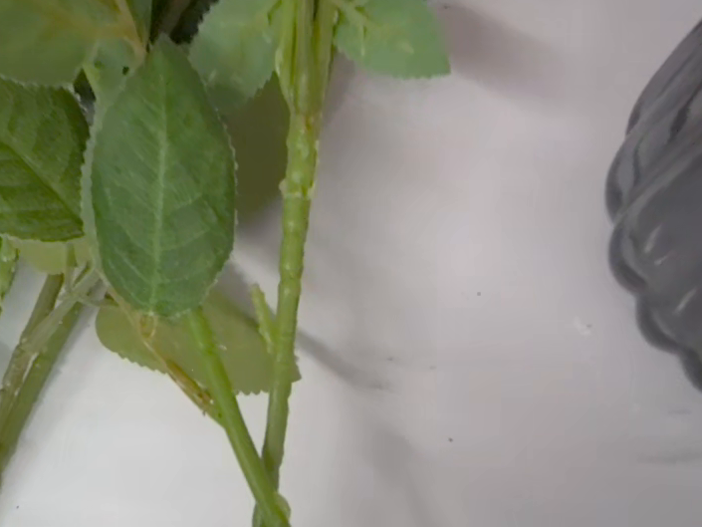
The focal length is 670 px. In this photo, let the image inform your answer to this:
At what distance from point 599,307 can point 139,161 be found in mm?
126

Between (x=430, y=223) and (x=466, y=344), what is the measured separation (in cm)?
3.5

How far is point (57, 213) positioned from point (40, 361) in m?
0.054

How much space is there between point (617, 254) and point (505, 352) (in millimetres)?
37

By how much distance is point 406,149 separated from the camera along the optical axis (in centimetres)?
20.8

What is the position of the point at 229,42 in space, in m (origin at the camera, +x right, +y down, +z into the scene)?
(-0.026, -0.042, 0.148)

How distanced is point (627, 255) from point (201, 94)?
10.7 centimetres

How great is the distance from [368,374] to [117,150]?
0.280ft

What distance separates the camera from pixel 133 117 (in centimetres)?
14.0

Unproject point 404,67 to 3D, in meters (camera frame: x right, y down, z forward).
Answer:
(0.011, -0.038, 0.153)

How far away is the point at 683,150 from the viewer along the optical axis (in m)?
0.148

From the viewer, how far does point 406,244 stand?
0.648 feet

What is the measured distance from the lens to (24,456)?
0.181 m

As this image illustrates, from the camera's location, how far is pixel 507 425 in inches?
7.03

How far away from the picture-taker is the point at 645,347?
184 mm

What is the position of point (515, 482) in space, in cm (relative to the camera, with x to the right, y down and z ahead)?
(4.3, 5.5, 17.3)

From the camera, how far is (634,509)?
0.556ft

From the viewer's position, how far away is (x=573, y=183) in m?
0.201
